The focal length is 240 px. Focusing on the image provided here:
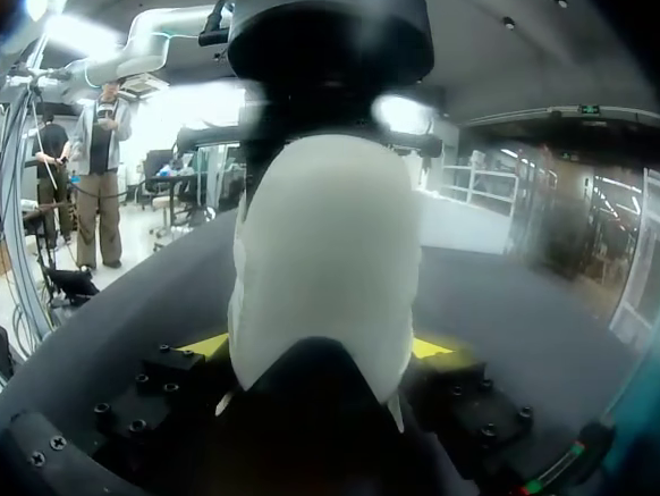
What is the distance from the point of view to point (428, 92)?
396.7cm

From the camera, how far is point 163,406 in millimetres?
48

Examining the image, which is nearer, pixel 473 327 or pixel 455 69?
pixel 473 327

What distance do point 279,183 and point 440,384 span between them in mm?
86

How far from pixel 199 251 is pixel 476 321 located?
0.334 meters

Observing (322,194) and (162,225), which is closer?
(322,194)

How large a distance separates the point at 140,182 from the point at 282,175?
18.697 ft

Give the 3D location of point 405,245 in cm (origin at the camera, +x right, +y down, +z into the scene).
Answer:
(2.6, -0.1, 7.9)

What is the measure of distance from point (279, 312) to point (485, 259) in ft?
1.640

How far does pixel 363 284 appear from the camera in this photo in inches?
2.92

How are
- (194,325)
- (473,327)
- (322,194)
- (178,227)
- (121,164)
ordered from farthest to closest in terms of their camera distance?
(121,164), (178,227), (473,327), (194,325), (322,194)

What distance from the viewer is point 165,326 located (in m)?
0.136

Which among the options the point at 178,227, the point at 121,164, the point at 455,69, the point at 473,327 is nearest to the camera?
the point at 473,327

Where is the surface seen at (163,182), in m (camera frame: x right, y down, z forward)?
(-1.456, -0.588, 1.688)

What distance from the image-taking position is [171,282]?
0.194 metres

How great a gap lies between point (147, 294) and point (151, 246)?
2483mm

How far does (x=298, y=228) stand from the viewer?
7.3 centimetres

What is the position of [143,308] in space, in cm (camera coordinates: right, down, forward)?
(-15.1, 4.9, 14.7)

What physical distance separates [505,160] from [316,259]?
511.3 centimetres

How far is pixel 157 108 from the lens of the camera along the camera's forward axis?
131.66 inches

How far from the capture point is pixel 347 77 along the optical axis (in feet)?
0.249

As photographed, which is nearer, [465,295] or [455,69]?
[465,295]

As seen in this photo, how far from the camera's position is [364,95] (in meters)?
0.089
